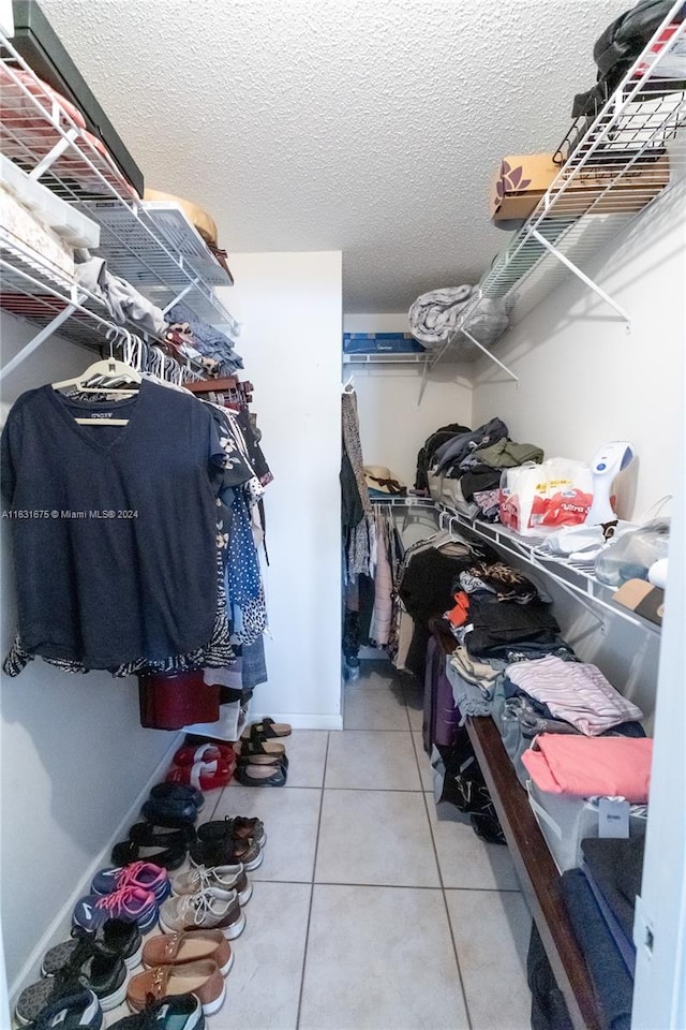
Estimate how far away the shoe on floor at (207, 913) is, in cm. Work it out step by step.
Endpoints: (160, 908), (245, 918)
True size ≈ 25.2 cm
Apparent size = sqrt((245 - 160)^2 + (918 - 908)^2) = 86 px
Focal length ≈ 410 px
Depth = focal length * true size / apparent size = 410 * 25.2 / 86 = 120.1 cm
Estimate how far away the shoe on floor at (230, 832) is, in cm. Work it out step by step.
Endpoints: (196, 830), (265, 833)
True size ≈ 24.4 cm
Apparent size = sqrt((265 - 196)^2 + (833 - 830)^2) = 69 px
Depth = focal length * true size / apparent size = 410 * 24.4 / 69 = 145.0 cm
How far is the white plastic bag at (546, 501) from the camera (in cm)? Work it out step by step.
Endpoints: (499, 496), (593, 496)
True size ≈ 26.4 cm
Apparent size = 593 - 499 = 94 px
Depth = focal length * true size / apparent size = 410 * 26.4 / 94 = 115.1 cm
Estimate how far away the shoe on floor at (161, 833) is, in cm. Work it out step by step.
Endpoints: (128, 833), (194, 838)
True size ≈ 23.5 cm
Apparent size = sqrt((194 - 128)^2 + (838 - 833)^2) = 66 px
Depth = focal length * true size / apparent size = 410 * 23.5 / 66 = 146.0 cm
